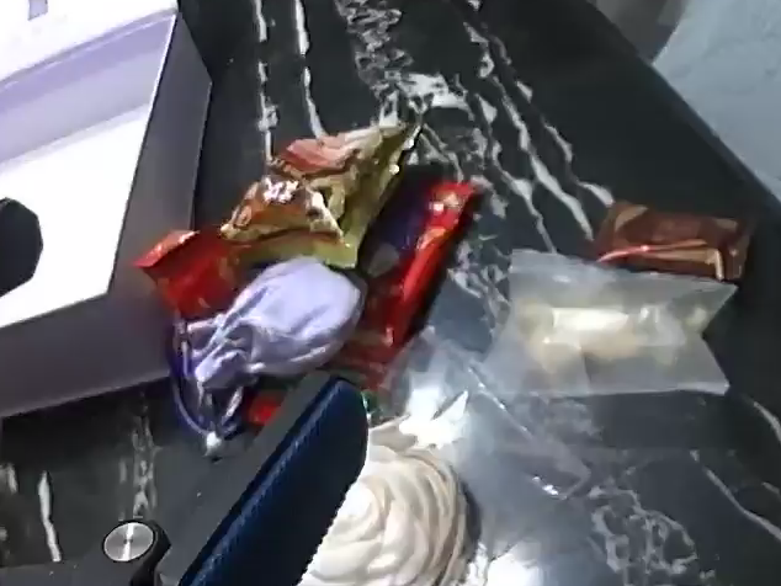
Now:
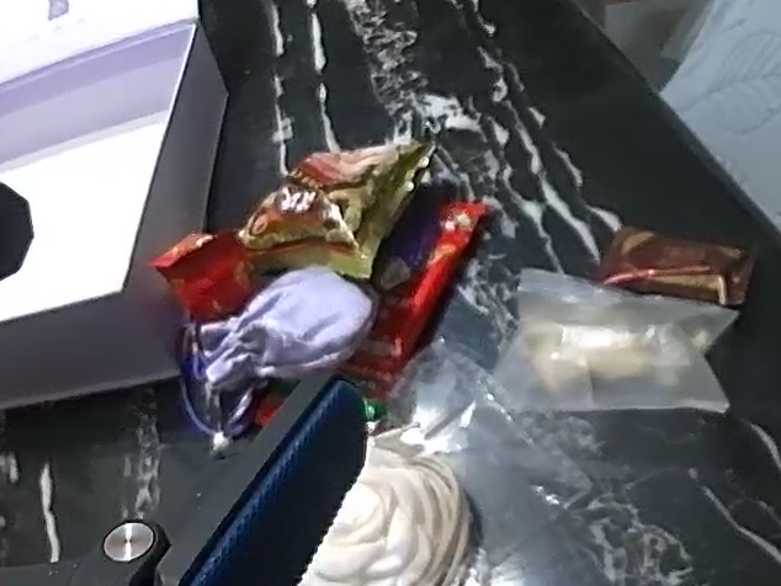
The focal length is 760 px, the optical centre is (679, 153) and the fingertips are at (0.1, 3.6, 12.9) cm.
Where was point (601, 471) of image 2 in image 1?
[600, 457]
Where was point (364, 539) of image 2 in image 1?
[361, 537]
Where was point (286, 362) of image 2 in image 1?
[275, 358]
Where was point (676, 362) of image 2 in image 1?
[673, 342]
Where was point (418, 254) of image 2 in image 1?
[406, 238]
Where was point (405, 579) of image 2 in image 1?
[405, 576]
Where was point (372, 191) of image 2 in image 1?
[356, 176]
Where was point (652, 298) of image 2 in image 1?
[647, 275]
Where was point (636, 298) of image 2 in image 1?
[631, 276]
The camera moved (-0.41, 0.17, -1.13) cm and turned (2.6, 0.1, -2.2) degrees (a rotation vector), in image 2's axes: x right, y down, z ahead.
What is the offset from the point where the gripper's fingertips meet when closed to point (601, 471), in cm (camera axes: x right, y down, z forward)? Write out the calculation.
In image 1: (600, 457)
Lens distortion: too large to triangulate
Estimated depth ~ 26.0 cm
Right of the camera ~ -2.8 cm
Down from the camera ~ 11.7 cm
Offset = (right, down, depth) - fingertips = (-2.8, 11.7, 26.0) - (0.1, 3.6, 12.9) = (-2.9, 8.1, 13.1) cm
Would closing now pinch that exact spot? no
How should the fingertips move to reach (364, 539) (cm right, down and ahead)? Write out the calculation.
In image 1: (361, 537)
Lens distortion: too large to triangulate
Estimated depth ~ 22.0 cm
Right of the camera ~ -10.8 cm
Down from the camera ~ 13.3 cm
Offset = (right, down, depth) - fingertips = (-10.8, 13.3, 22.0) - (0.1, 3.6, 12.9) = (-10.9, 9.7, 9.1) cm
Would closing now pinch that exact spot? no
